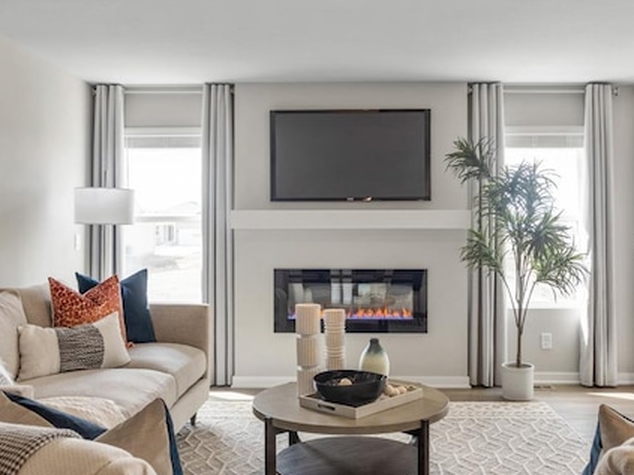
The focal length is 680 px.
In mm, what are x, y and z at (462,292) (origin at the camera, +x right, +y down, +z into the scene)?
(1169, 445, 5481)

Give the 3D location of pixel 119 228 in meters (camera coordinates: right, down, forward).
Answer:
(-1.64, -0.08, 5.71)

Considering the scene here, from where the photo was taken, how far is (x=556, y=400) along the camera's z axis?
16.5 ft

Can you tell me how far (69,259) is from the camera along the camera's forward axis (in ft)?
17.4

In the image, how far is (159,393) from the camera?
3.42 metres

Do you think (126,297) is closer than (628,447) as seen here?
No

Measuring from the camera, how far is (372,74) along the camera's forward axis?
516 centimetres

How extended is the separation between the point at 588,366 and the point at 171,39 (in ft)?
13.1

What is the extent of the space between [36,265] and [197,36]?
1.92 m

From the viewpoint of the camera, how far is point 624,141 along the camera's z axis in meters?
5.54

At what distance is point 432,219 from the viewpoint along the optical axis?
535 cm

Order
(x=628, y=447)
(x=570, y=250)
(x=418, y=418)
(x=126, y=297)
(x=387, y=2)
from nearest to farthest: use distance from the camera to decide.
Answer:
(x=628, y=447)
(x=418, y=418)
(x=387, y=2)
(x=126, y=297)
(x=570, y=250)

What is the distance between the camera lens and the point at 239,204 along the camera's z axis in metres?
5.54

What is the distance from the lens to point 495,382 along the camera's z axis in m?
5.50

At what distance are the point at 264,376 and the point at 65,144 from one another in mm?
2366

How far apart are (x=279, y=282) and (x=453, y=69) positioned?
213cm

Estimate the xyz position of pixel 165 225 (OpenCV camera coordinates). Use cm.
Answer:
(-128, -10, 581)

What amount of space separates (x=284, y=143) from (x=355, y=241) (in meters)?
0.98

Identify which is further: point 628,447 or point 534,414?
point 534,414

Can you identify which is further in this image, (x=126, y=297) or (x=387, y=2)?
(x=126, y=297)

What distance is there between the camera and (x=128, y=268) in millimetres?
5812

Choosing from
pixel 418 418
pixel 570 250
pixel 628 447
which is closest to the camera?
pixel 628 447

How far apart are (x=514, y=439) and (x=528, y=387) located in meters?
1.01
